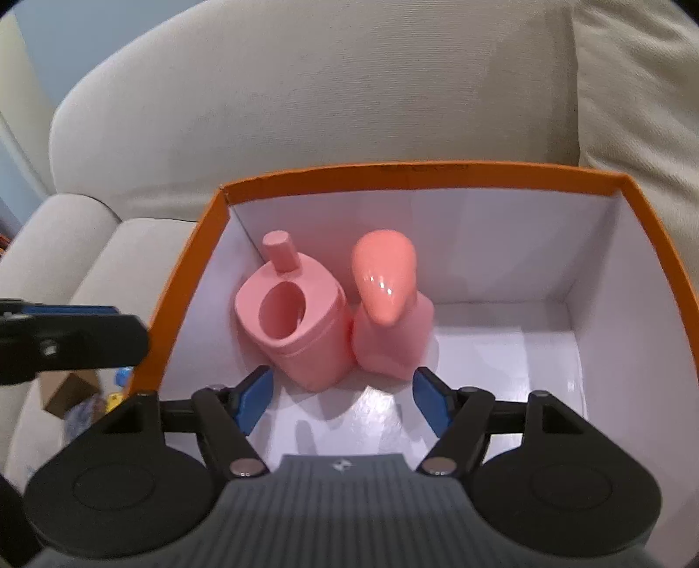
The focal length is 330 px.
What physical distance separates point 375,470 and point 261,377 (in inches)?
2.87

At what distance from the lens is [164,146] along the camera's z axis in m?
0.35

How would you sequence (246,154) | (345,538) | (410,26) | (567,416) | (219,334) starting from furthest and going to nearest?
(246,154)
(410,26)
(219,334)
(567,416)
(345,538)

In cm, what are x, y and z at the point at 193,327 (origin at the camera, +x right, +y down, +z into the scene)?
(-7.9, 1.5, 15.3)

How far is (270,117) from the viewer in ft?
0.98

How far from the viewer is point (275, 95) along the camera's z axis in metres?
0.28

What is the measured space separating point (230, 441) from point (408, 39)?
12.41 inches

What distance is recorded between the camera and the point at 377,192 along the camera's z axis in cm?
14.9

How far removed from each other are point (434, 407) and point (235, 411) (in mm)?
65

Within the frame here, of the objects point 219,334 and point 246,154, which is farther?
point 246,154

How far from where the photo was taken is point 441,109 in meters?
0.25

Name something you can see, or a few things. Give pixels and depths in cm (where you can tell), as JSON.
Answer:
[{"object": "box floor", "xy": [503, 363], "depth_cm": 18.7}, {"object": "handled jug", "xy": [293, 315]}, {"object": "orange box", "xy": [406, 177], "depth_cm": 13.9}, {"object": "pump bottle", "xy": [389, 306], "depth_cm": 13.5}]

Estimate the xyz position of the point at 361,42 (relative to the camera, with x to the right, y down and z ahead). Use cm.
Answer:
(1.1, -23.5, 23.4)

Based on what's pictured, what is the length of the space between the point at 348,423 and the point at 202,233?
0.14m

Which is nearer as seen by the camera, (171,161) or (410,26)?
(410,26)

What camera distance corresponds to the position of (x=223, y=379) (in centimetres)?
17.4

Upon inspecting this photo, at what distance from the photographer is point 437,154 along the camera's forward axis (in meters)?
0.28

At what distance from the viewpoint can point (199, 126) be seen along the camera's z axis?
0.33 m
